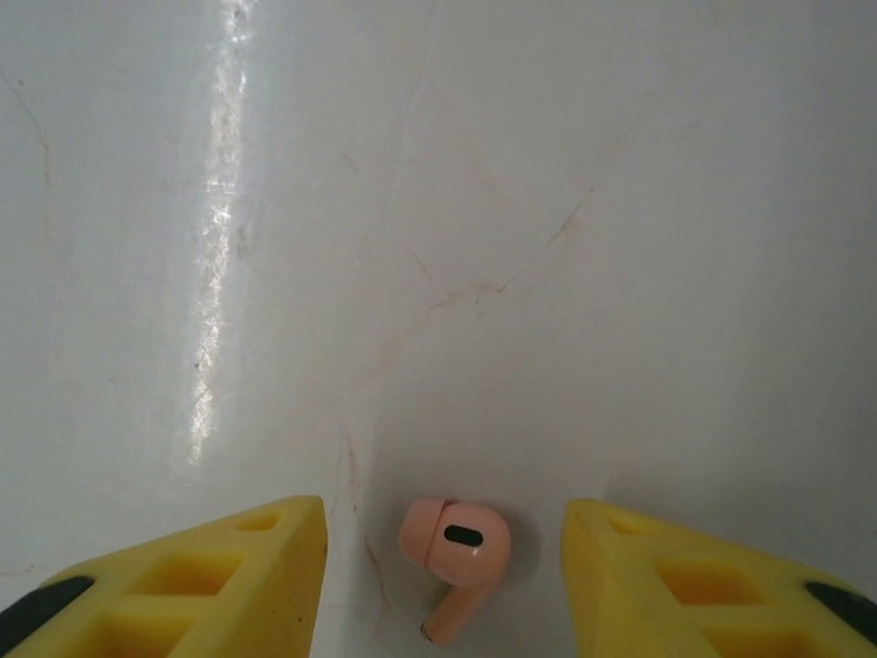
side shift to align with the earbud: right by 0.3 centimeters
